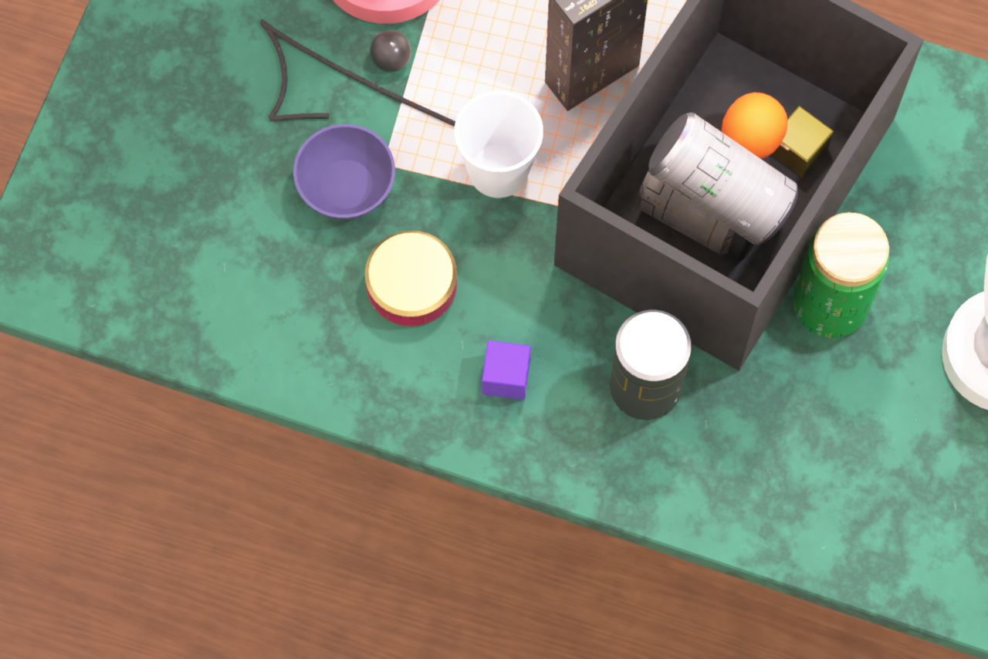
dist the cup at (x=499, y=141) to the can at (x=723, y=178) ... 0.3 m
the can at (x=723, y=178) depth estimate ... 2.1 m
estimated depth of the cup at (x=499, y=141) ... 2.3 m
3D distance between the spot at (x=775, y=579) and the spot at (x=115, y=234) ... 0.7 m
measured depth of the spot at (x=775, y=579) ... 2.2 m
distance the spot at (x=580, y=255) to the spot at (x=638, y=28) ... 0.2 m
